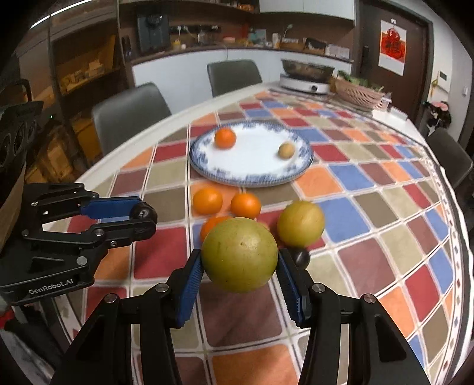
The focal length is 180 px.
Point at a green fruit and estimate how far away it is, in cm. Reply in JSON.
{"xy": [239, 250], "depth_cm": 9.7}
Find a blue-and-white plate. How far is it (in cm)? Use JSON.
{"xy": [252, 163], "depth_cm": 29.4}
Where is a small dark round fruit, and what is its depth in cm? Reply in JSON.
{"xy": [300, 256], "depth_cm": 15.7}
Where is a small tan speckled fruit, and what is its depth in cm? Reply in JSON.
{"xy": [287, 149], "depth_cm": 28.5}
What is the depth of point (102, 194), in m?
0.267
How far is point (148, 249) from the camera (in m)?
0.195
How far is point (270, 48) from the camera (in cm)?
143.1
